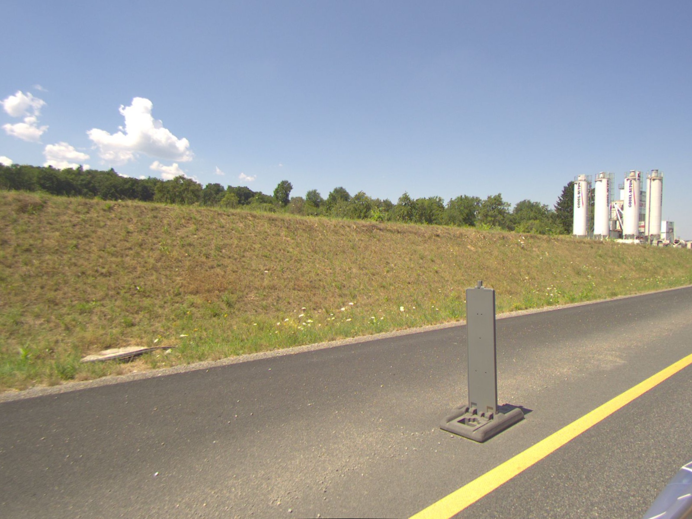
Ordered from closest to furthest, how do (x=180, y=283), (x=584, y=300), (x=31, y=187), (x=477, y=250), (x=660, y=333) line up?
(x=660, y=333) → (x=180, y=283) → (x=31, y=187) → (x=584, y=300) → (x=477, y=250)

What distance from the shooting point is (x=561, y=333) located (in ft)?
27.7

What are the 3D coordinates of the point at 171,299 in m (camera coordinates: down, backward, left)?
(0.87, -9.82, 3.97)

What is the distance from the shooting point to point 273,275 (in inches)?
480

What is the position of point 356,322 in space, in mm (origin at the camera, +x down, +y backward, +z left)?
(1513, -10783, -270)

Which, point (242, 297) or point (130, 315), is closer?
point (130, 315)

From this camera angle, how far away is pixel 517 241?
24398 mm

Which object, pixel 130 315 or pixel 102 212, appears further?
pixel 102 212

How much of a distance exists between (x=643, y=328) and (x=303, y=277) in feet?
27.7

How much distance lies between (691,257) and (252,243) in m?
51.7

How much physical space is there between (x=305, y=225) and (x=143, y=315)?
7.50 meters

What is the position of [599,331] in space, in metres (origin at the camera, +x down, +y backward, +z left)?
(1.40, -8.69, -5.15)

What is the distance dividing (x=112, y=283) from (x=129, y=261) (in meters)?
0.89

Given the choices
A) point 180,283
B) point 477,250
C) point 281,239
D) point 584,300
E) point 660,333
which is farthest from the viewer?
point 477,250

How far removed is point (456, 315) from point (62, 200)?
35.4ft

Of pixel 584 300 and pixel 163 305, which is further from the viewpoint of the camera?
pixel 584 300

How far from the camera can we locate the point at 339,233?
16229mm

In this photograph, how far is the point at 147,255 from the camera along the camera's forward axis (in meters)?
10.7

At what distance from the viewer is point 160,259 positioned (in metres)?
10.8

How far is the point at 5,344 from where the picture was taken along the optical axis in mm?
7157

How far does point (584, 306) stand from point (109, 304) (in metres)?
12.7

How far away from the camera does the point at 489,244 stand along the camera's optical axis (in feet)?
72.5

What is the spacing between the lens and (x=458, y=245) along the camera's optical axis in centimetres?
2009
